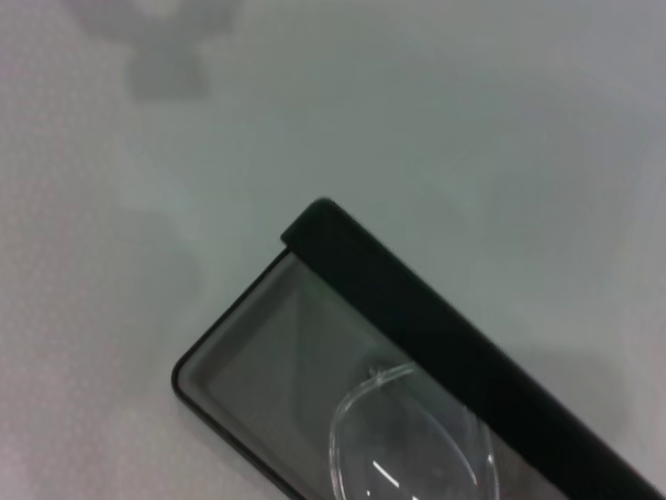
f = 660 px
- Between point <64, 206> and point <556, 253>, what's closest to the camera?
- Should be point <64, 206>.
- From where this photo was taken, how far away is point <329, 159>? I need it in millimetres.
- Looks like 257mm.
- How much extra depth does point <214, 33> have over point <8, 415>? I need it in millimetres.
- Depth difference is 62mm.
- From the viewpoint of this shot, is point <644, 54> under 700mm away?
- Yes.
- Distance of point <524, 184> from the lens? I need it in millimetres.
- Its depth is about 279mm.
